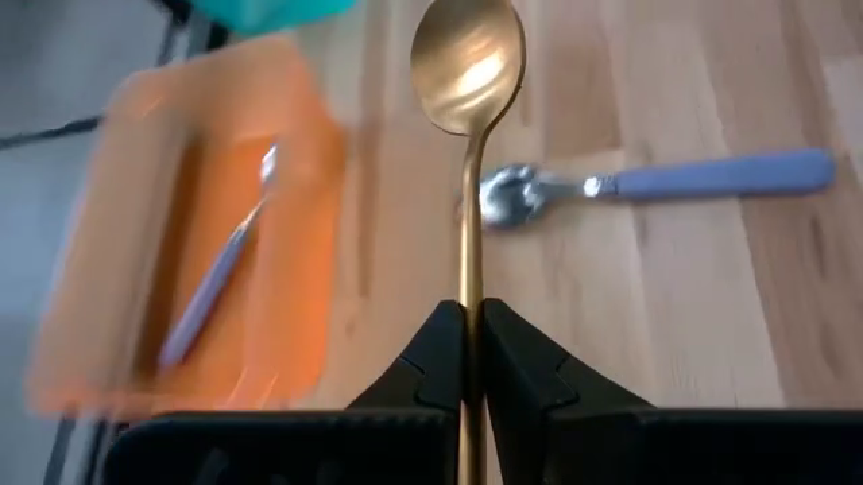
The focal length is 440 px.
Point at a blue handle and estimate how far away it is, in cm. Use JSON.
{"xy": [784, 173], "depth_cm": 18.2}
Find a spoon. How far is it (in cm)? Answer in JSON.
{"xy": [519, 189], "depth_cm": 22.0}
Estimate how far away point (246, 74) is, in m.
0.25
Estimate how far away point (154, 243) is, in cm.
27.2
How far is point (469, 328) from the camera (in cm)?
9.1
